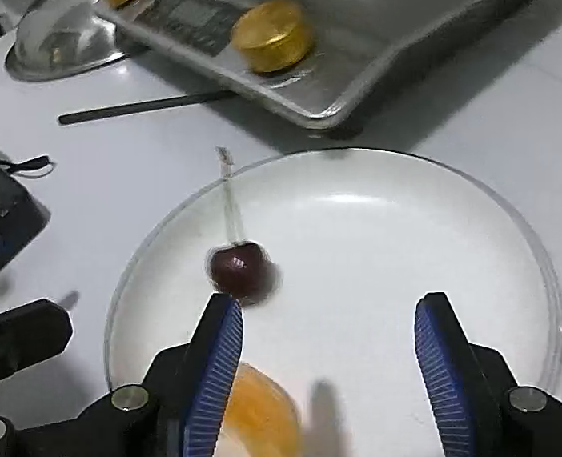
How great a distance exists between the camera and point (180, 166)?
0.32 meters

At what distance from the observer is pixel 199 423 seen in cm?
8.3

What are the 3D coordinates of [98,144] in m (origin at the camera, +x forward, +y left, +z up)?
(0.364, 0.144, 0.063)

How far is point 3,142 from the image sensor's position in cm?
40.2

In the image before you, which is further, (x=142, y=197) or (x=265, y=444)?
(x=142, y=197)

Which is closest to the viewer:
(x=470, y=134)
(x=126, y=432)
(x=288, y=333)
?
(x=126, y=432)

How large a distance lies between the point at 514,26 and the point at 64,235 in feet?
1.30

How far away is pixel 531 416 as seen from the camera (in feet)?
0.23

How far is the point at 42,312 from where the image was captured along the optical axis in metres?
0.14

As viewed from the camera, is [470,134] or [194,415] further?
[470,134]

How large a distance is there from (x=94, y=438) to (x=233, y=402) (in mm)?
106

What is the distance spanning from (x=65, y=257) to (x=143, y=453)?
9.45 inches

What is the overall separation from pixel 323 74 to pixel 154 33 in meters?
0.17

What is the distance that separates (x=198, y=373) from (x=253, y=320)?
0.13 m

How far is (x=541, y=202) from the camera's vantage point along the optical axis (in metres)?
0.24

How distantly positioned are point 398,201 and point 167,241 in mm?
114

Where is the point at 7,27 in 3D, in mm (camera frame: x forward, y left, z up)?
(821, 562, 383)

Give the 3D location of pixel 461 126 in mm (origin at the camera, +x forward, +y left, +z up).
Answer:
(297, -116, 65)

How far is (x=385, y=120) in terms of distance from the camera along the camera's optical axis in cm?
31.4

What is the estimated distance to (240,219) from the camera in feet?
0.82

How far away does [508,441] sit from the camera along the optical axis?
0.07m

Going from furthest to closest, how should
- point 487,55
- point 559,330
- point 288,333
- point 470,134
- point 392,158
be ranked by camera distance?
point 487,55, point 470,134, point 392,158, point 288,333, point 559,330

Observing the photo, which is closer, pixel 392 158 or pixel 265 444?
pixel 265 444
